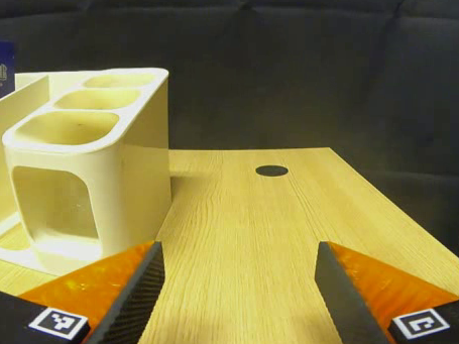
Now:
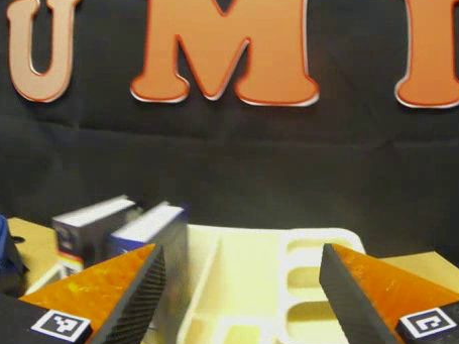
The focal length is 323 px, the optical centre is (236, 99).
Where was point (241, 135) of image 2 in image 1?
[103, 4]
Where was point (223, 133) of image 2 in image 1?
[87, 4]
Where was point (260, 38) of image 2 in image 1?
out of view
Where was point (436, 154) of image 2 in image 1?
[304, 24]
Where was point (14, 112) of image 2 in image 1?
out of view
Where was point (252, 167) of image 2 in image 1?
[109, 38]
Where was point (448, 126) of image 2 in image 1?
out of view
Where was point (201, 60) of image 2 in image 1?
out of view
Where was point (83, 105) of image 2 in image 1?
out of view
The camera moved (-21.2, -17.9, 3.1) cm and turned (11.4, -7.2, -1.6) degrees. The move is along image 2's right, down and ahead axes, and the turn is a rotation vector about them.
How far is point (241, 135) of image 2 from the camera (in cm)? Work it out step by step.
Same point in image 1: (103, 4)
Lens distortion: too large to triangulate
Estimated depth: about 64.4 cm
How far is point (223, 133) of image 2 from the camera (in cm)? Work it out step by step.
Same point in image 1: (87, 4)
Lens distortion: too large to triangulate
Estimated depth: about 64.8 cm
